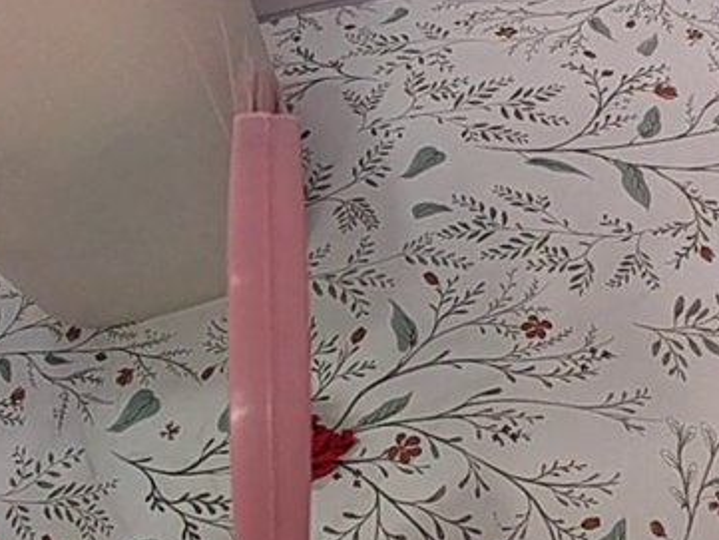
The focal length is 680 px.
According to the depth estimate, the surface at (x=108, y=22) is 22.5 centimetres from the camera.
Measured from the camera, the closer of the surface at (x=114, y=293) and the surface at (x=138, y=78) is the surface at (x=138, y=78).
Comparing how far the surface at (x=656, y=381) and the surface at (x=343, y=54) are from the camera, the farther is the surface at (x=343, y=54).
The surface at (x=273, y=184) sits 8.5 centimetres from the camera.
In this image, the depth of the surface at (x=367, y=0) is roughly 53.7 centimetres.
